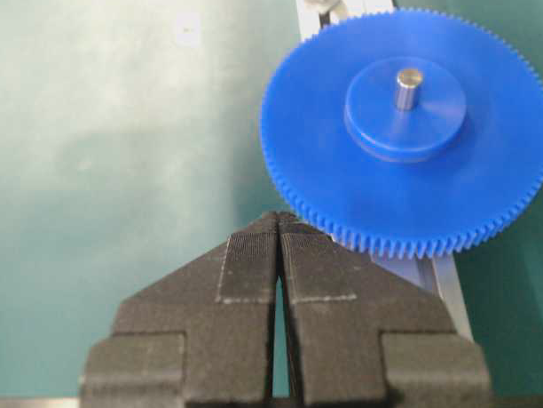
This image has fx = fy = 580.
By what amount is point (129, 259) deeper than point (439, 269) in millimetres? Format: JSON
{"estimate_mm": 50}

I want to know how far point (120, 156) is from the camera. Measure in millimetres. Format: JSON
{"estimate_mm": 362}

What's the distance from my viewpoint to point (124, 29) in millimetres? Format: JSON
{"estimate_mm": 415}

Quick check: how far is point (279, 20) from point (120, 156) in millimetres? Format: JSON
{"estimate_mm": 148}

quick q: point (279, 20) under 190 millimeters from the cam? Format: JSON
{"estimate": false}

